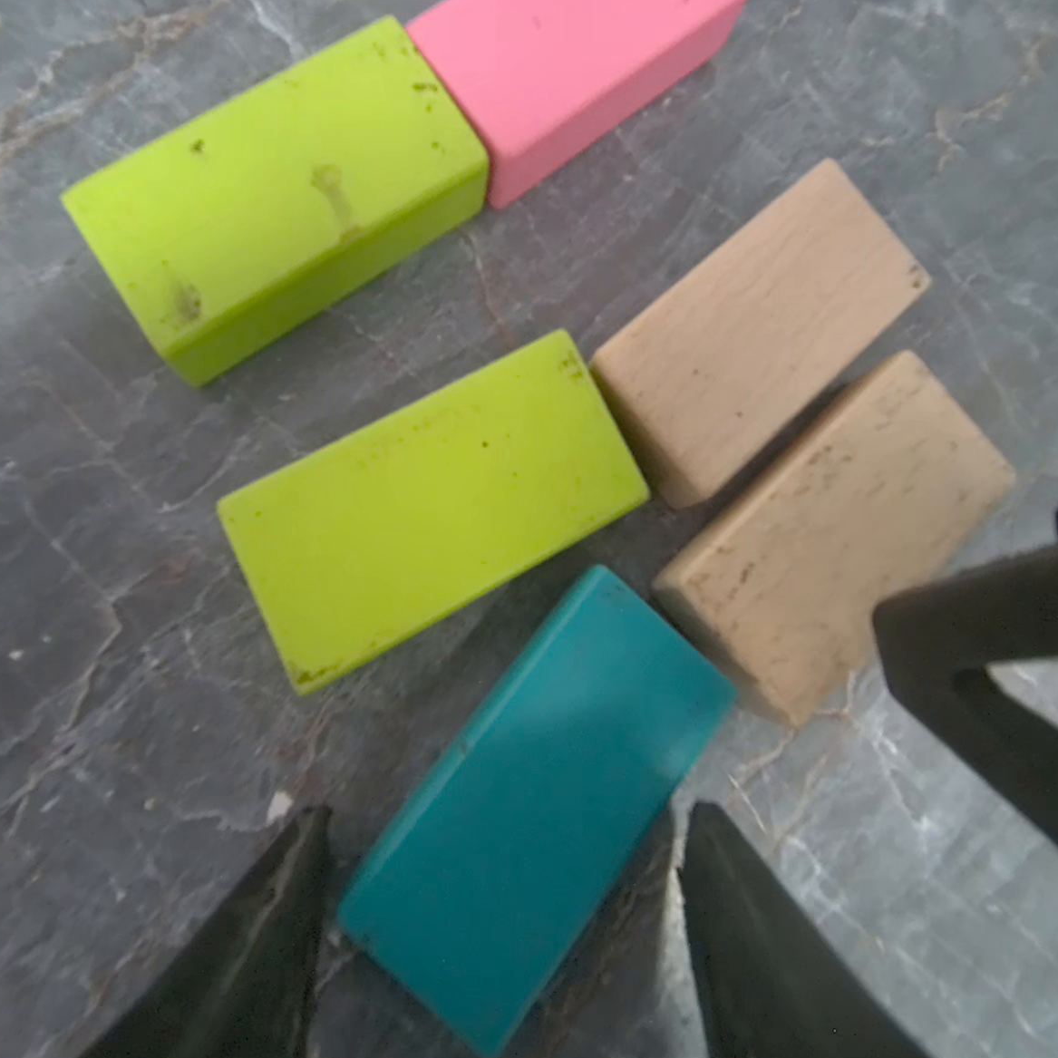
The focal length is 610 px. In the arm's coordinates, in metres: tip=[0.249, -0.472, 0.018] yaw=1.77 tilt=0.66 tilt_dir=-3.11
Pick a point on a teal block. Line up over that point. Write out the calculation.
Teal block: at (554, 767)
Spot straight below the gripper: (502, 855)
Gap right in the picture ≈ 0.006 m
Gap up in the picture ≈ 0.014 m
Picture right, in the arm's axes = (cos(yaw), sin(yaw)) = (cos(1.77), sin(1.77)) = (-0.198, 0.980)
Picture up, in the arm's axes = (-sin(yaw), cos(yaw)) = (-0.980, -0.198)
Move = gap right × picture right + gap up × picture up = 0.006 × (-0.198, 0.980) + 0.014 × (-0.980, -0.198) = (-0.015, 0.003) m
New position = tip + move = (0.249, -0.472) + (-0.015, 0.003) = (0.234, -0.469) m
Distance to move = √((-0.015)² + 0.003²) = 0.015 m
Lined up to begin with (within 0.02 m)? 0.015 < 0.02, so yes
